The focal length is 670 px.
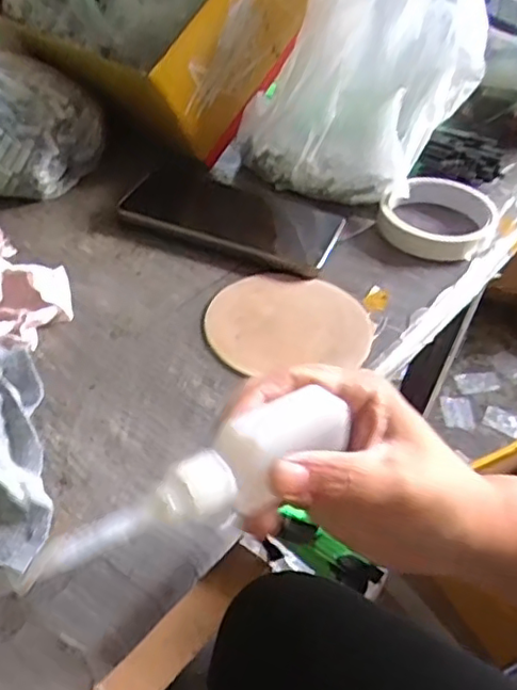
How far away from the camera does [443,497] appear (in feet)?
0.854

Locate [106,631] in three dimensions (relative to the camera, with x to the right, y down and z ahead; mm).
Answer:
(-68, 128, 284)

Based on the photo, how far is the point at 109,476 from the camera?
0.347 m

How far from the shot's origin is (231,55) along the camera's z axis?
52.3 cm

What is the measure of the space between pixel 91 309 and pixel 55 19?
0.835 ft

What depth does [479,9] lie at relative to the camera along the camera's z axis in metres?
0.558

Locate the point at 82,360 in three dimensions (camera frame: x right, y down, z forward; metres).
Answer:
(-0.109, 0.010, 0.408)

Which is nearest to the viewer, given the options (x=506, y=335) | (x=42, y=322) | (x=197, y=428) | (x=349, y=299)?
(x=197, y=428)

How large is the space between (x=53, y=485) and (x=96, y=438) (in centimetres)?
3.7

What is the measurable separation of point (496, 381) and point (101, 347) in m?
1.181

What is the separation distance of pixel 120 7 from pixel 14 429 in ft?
1.159

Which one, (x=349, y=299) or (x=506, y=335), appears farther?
(x=506, y=335)

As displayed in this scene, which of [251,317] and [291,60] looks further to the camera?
[291,60]

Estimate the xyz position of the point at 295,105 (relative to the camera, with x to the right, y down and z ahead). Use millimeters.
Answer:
(28, -187, 554)

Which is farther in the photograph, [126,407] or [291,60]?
[291,60]

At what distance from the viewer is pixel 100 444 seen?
36.1cm

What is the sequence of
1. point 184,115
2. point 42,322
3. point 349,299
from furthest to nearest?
point 184,115 → point 349,299 → point 42,322

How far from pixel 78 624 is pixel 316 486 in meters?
0.133

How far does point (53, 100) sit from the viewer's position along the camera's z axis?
0.521 meters

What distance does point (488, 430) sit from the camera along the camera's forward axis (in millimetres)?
1394

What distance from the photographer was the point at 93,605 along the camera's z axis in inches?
11.45

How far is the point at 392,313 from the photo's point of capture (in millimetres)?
465

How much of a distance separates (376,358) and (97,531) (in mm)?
265
